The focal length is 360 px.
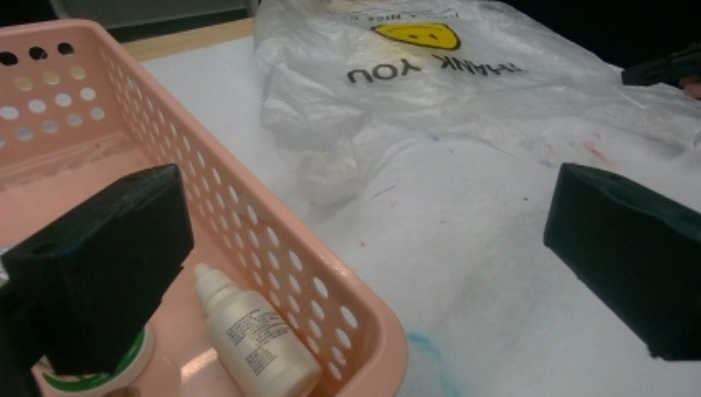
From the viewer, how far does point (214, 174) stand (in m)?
0.167

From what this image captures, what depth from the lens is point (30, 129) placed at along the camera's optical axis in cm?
24.0

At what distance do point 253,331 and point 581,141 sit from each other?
337 mm

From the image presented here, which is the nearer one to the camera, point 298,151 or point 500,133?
point 298,151

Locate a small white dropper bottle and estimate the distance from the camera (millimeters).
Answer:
(252,336), 153 millimeters

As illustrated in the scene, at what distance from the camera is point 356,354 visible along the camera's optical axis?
13.1 centimetres

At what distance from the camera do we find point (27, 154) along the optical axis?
0.807 ft

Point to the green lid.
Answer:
[106,377]

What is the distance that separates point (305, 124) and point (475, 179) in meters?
0.147

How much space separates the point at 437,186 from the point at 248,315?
0.558ft

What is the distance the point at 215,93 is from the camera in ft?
1.098

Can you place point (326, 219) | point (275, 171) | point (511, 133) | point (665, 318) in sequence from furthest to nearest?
point (511, 133) > point (275, 171) > point (326, 219) > point (665, 318)

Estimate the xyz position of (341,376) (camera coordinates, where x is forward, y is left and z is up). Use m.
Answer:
(0.150, 0.003, -0.075)

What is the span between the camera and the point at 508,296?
0.695 ft

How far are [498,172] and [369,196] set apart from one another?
0.113m

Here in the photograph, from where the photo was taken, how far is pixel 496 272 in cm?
22.4

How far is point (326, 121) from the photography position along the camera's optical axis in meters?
0.313

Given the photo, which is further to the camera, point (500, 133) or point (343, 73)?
point (343, 73)

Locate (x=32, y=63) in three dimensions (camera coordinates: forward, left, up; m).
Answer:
(0.223, 0.198, 0.084)
